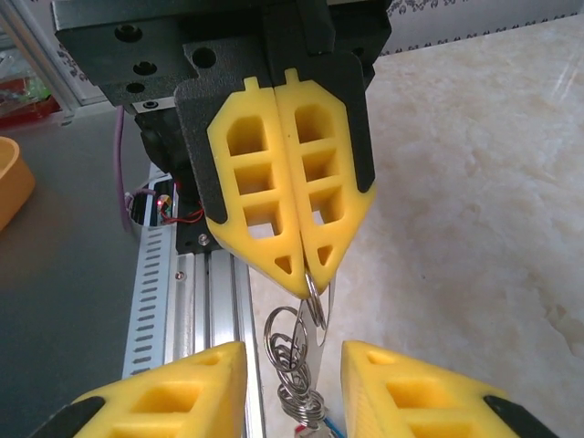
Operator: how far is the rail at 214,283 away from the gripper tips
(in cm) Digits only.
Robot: 30.9
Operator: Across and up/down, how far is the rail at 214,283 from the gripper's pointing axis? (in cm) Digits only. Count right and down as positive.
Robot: -8.3, 15.6
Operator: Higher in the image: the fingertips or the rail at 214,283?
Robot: the rail at 214,283
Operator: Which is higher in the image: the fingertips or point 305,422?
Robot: the fingertips
